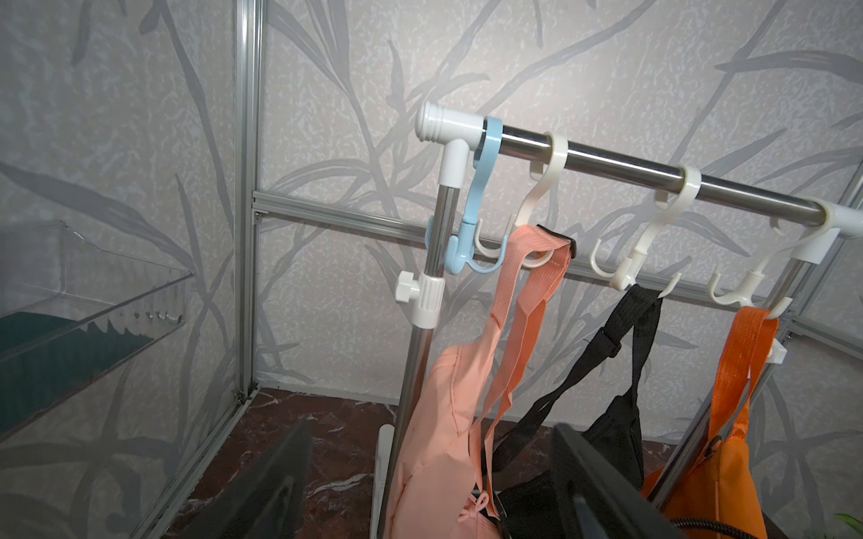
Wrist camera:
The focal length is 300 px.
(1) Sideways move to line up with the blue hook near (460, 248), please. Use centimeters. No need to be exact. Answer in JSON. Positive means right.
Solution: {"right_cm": 3}
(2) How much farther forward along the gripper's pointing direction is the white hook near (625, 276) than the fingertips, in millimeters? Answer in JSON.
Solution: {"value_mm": 227}
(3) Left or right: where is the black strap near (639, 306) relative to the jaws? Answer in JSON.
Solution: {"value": "right"}
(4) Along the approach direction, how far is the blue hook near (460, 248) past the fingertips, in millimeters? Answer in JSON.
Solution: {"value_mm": 200}
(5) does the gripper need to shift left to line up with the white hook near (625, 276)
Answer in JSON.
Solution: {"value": false}
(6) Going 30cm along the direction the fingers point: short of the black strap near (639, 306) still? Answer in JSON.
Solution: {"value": false}
